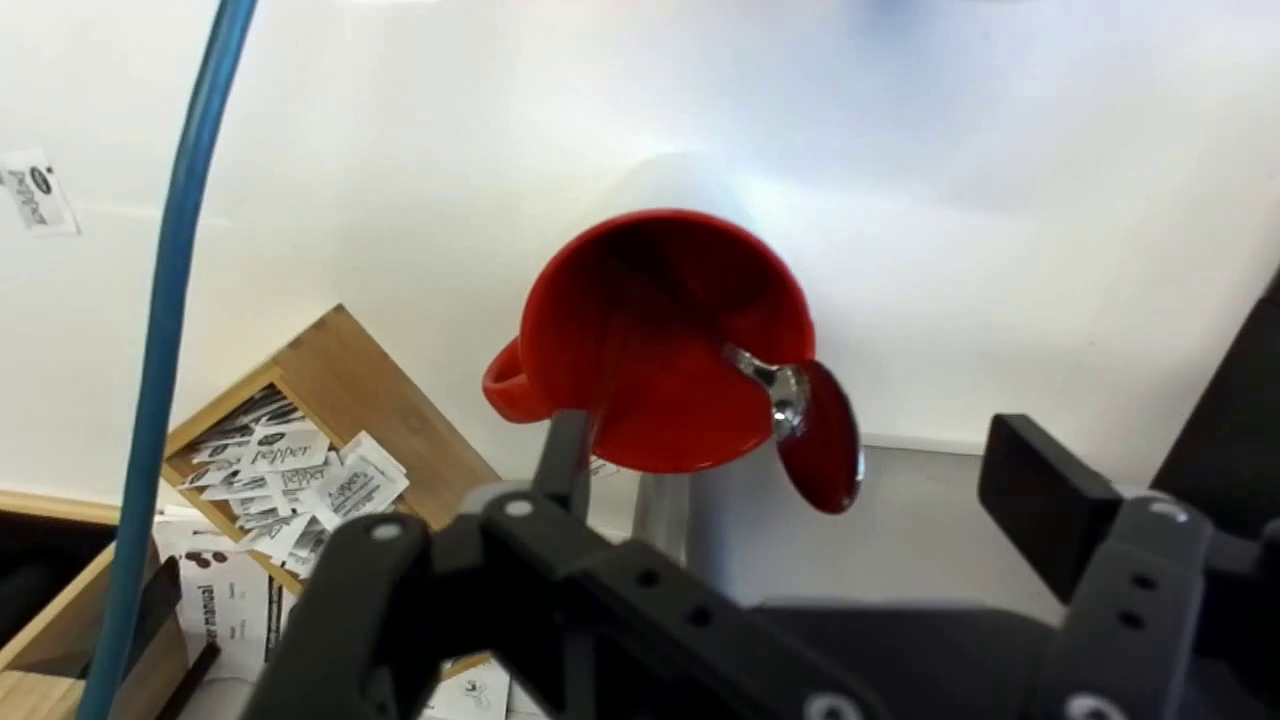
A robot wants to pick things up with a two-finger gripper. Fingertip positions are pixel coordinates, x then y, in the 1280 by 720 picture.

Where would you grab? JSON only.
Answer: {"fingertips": [[763, 465], [866, 464]]}

